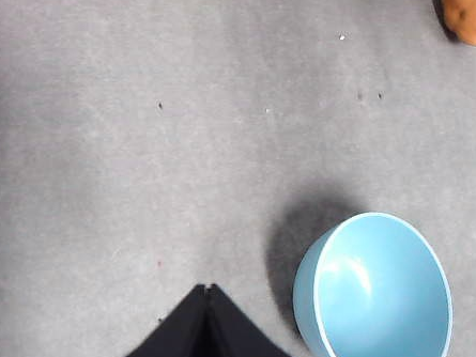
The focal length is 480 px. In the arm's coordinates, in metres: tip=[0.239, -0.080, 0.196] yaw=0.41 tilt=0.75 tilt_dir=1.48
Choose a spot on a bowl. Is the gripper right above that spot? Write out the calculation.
Bowl: pixel (374, 304)
Where the gripper would land: (79, 334)
Offset right in the image ≈ 0.220 m
Offset up in the image ≈ 0.022 m
Image right, in the arm's axes = (cos(yaw), sin(yaw)) = (cos(0.41), sin(0.41)) = (0.917, 0.399)
Image up, in the arm's axes = (-sin(yaw), cos(yaw)) = (-0.399, 0.917)
Move = offset right * image right + offset up * image up = 0.220 * (0.917, 0.399) + 0.022 * (-0.399, 0.917) = (0.193, 0.108) m
New position = tip + move = (0.239, -0.080) + (0.193, 0.108) = (0.432, 0.028) m
Length of the move = sqrt(0.193^2 + 0.108^2) = 0.221 m
Lined up (within 0.02 m)? 0.221 >= 0.02, so no
